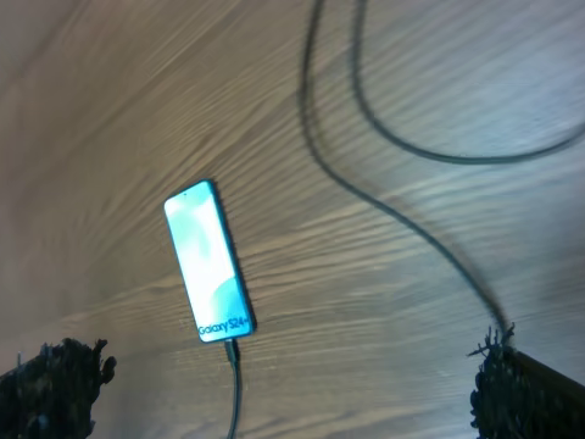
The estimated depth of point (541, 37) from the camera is 10 inches.
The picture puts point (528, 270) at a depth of 10 inches.
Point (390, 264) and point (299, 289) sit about 4 inches from each other.
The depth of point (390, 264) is 12 inches.
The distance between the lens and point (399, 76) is 12 inches.
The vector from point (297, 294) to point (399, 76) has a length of 8 inches.
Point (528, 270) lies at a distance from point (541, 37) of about 6 inches.
